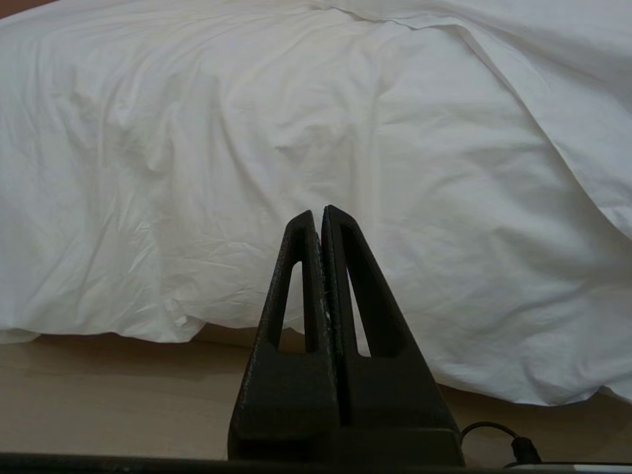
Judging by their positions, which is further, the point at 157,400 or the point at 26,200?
the point at 157,400

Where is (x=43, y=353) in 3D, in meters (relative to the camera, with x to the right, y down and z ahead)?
(-0.585, 0.252, 0.863)

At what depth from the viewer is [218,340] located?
874 millimetres

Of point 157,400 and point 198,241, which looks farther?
point 157,400

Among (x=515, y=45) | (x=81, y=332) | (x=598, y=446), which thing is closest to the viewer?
(x=515, y=45)

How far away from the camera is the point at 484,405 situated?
802 mm

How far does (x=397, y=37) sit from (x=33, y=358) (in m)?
0.924

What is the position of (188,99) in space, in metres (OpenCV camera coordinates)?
(-0.158, -0.172, 0.519)

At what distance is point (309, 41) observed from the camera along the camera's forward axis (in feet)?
1.802

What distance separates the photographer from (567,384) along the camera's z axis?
0.538 m

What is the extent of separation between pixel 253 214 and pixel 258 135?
9.0 cm

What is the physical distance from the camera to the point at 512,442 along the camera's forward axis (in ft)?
2.451

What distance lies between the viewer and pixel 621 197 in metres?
0.442

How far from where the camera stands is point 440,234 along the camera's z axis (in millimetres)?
452

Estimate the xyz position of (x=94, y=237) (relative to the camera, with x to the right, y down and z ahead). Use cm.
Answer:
(-29.7, 0.1, 54.9)

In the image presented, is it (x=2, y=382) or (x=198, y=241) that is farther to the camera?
(x=2, y=382)

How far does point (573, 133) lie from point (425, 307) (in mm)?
224

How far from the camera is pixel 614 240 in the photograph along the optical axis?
0.471 m

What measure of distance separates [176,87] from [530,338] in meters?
0.536

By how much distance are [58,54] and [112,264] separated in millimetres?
301

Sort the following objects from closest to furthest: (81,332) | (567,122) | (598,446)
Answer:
(567,122) < (81,332) < (598,446)

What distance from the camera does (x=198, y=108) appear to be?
0.511 metres

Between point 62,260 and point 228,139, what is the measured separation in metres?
0.294
